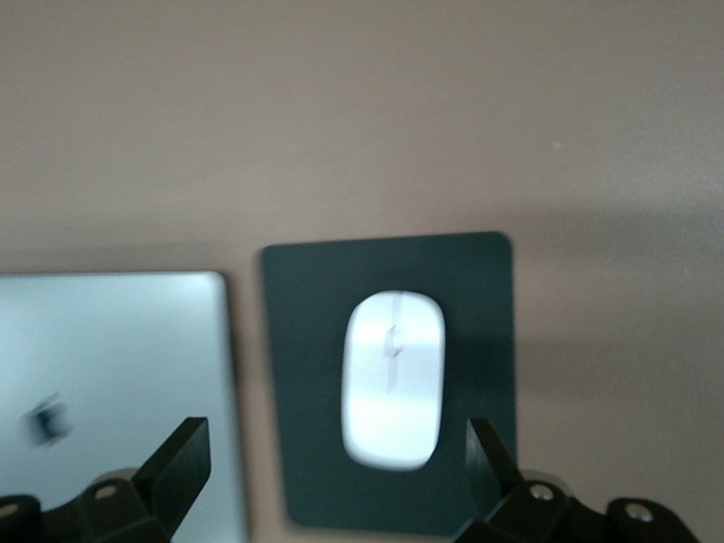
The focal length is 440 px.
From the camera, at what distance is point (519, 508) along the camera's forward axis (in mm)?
99

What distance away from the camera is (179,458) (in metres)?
0.126

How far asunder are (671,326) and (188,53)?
0.342 metres

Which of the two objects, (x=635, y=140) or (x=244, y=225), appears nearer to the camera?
(x=635, y=140)

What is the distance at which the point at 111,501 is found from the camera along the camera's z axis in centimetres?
10.0

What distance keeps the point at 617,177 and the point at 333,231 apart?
0.557 feet

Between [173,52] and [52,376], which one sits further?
[52,376]

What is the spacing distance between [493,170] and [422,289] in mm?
83

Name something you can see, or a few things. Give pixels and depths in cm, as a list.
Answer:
- mouse (393, 379): 27.2 cm

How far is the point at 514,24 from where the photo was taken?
0.247 metres

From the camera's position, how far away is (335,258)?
0.925 ft

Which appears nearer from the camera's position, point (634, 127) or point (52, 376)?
point (634, 127)

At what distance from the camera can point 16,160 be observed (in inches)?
12.24

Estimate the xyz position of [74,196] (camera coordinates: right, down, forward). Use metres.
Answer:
(-0.206, -0.057, 0.307)

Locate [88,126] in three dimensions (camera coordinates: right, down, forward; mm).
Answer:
(-190, -103, 298)

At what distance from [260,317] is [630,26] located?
27.7 cm

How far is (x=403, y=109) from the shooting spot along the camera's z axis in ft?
0.863

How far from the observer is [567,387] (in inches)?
10.61
